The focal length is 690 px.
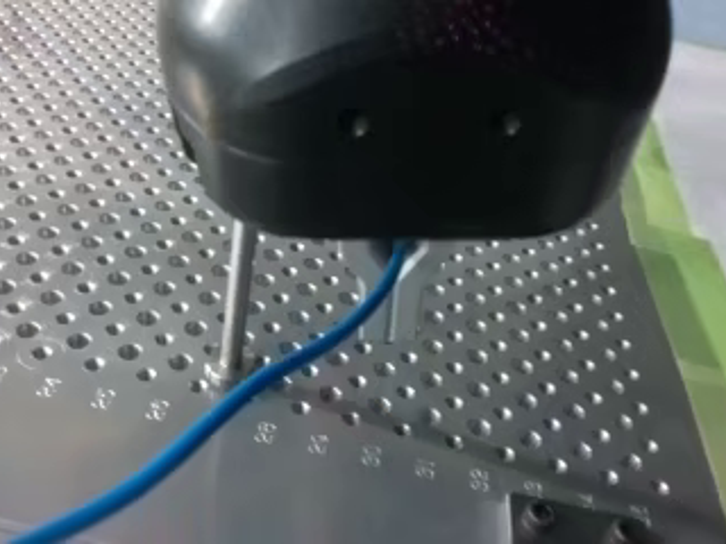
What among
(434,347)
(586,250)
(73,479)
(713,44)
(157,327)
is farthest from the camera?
(713,44)

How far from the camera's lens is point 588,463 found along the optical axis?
0.875 feet

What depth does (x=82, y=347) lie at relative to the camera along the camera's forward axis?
262 mm

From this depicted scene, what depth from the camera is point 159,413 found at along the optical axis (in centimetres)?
24.5

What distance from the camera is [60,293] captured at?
0.928ft

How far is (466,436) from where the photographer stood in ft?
0.869

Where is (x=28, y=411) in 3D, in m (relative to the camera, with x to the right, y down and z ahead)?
(-0.116, 0.049, 0.235)

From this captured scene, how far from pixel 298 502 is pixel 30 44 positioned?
0.376 m

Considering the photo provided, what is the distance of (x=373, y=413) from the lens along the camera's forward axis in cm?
26.5

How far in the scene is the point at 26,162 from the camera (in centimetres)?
35.0

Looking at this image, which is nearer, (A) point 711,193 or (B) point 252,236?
(B) point 252,236

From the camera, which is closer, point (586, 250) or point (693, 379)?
point (693, 379)

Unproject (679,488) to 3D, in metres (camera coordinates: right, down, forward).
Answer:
(0.120, 0.083, 0.266)

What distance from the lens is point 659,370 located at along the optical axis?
1.042ft

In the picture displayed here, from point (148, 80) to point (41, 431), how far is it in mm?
283

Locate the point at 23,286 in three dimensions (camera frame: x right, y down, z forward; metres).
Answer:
(-0.140, 0.006, 0.281)

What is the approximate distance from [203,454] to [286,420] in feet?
0.111

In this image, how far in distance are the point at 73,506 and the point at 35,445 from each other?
0.028 m

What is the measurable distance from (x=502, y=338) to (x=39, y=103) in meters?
0.293

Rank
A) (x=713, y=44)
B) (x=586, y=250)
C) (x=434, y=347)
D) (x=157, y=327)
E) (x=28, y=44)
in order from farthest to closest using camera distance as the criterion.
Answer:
(x=713, y=44), (x=28, y=44), (x=586, y=250), (x=434, y=347), (x=157, y=327)

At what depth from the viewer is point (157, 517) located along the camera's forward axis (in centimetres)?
21.4

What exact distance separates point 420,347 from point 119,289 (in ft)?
0.433

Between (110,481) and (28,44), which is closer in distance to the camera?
(110,481)
